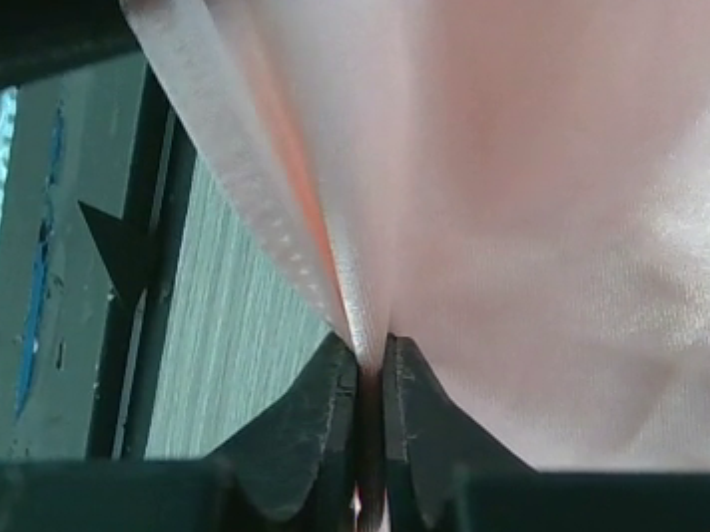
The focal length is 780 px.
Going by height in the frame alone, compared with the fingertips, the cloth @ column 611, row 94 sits higher.
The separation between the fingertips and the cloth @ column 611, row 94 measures 7 cm.
